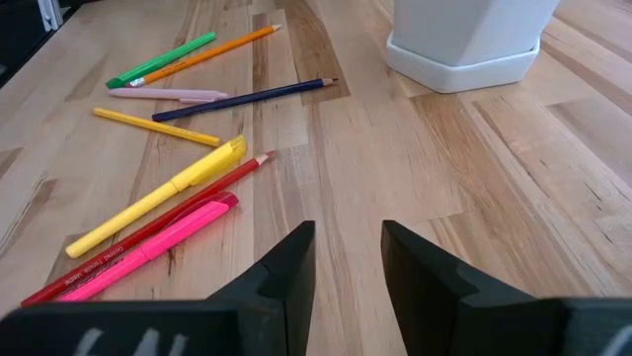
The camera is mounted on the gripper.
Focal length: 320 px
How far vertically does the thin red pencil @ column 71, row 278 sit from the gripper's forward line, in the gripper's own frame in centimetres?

Down by 6.7 cm

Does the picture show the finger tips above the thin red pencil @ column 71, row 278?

Yes

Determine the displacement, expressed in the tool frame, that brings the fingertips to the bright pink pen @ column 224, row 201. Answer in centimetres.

Left by 7.4 cm; down by 3.1 cm; forward by 9.4 cm

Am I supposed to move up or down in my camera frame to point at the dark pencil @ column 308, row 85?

Up

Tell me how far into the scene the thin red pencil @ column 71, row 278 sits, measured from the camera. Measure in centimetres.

19.0 cm

